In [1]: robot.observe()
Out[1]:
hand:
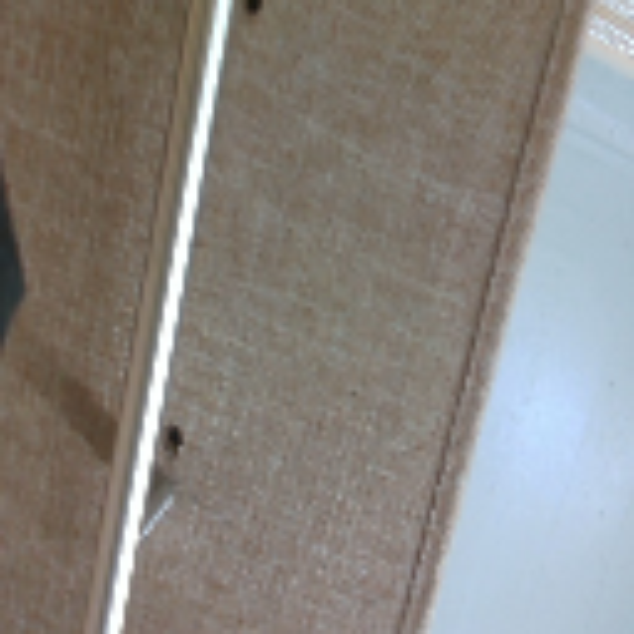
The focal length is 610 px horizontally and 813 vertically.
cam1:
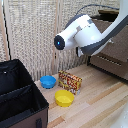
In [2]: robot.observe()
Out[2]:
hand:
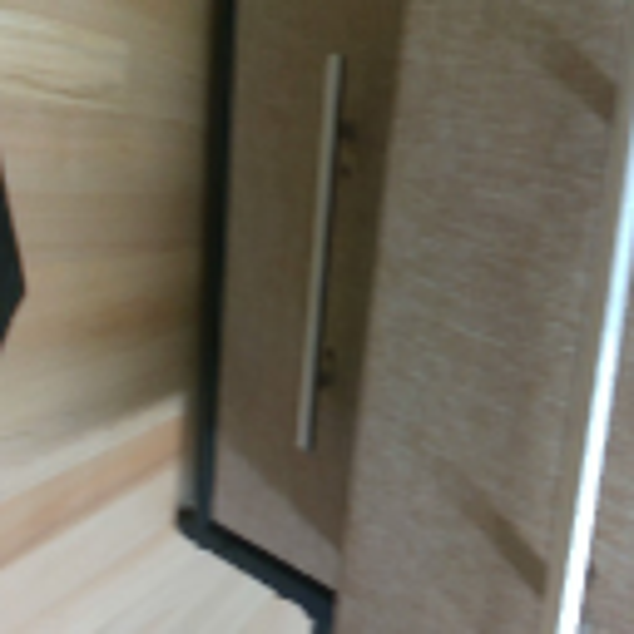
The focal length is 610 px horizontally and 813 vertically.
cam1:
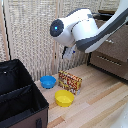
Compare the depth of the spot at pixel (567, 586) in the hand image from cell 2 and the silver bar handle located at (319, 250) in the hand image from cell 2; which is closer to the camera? The spot at pixel (567, 586) in the hand image from cell 2.
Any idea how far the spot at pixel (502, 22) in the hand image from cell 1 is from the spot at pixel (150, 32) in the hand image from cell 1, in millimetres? Approx. 113 millimeters.
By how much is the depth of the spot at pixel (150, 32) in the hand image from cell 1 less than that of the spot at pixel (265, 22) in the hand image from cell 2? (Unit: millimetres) 264 millimeters.
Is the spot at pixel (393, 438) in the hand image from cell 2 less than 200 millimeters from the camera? No.
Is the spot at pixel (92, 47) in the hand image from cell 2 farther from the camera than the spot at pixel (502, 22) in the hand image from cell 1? Yes.
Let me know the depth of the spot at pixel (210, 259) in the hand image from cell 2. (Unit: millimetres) Approx. 521 millimeters.
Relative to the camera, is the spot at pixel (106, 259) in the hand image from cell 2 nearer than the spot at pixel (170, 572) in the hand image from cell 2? Yes.
